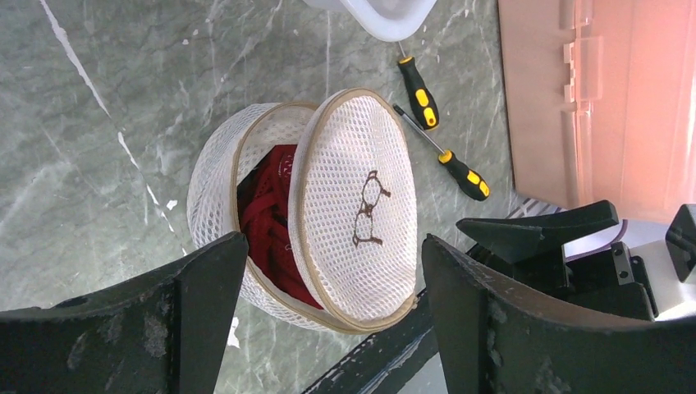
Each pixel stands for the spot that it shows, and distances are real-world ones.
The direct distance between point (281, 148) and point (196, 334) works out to 14 cm.
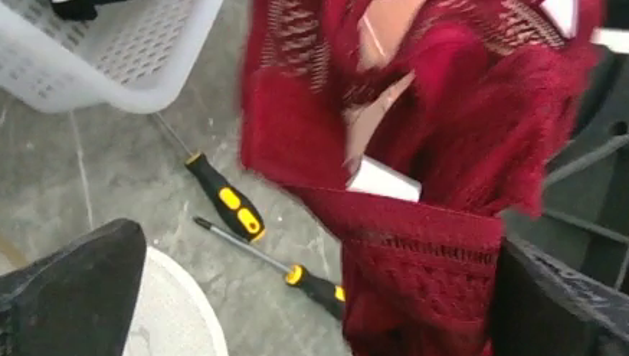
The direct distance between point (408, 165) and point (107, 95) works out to 23 cm.
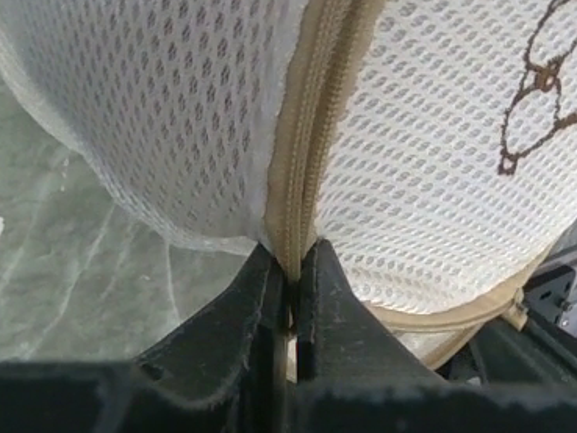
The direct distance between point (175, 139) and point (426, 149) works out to 5 cm.
